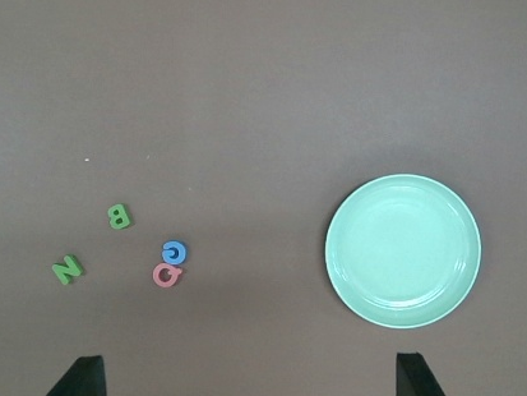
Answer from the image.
Width of the pale green plate please. [cm] 19.8
How far away does the pale green plate sit from the point where this was shot? [cm] 64.7
